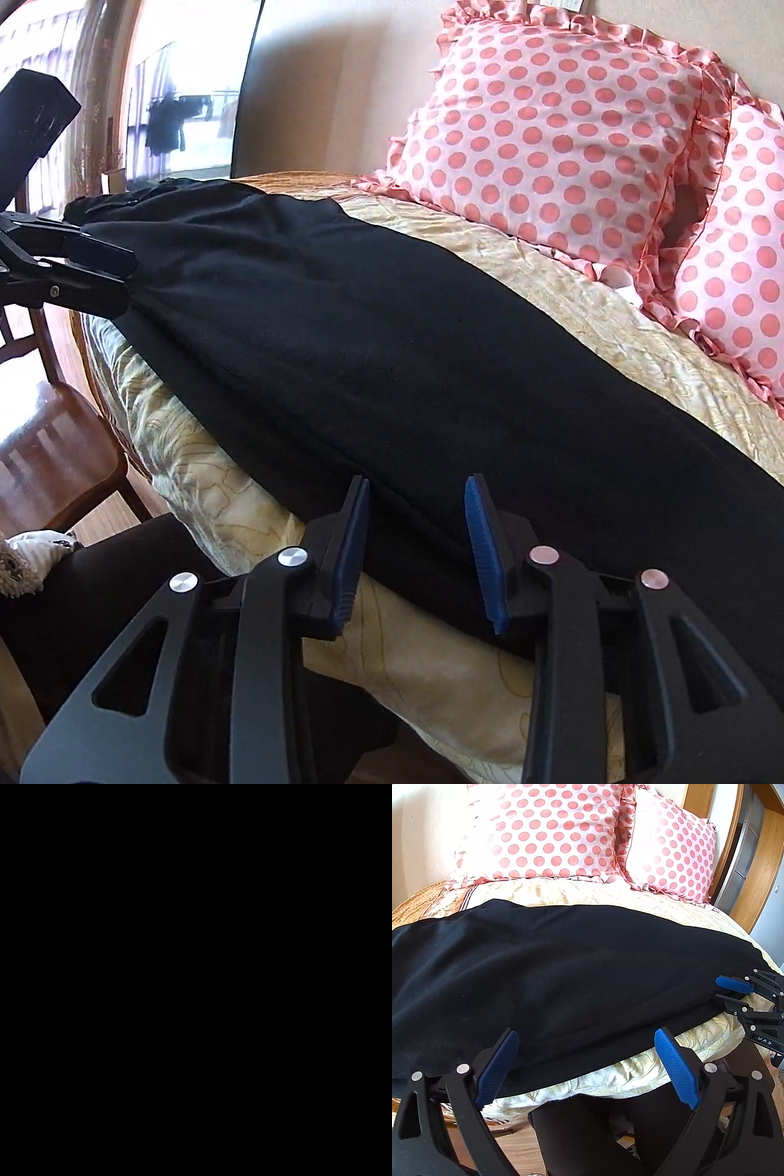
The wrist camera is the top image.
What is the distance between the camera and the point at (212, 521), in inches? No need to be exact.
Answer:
The depth is 5 inches.
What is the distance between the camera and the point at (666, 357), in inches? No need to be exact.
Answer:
The depth is 11 inches.
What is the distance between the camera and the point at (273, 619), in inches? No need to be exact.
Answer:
The depth is 2 inches.
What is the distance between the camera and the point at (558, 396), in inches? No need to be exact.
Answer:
The depth is 6 inches.
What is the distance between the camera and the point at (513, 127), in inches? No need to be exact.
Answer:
The depth is 16 inches.
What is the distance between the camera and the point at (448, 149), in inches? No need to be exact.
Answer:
The depth is 18 inches.
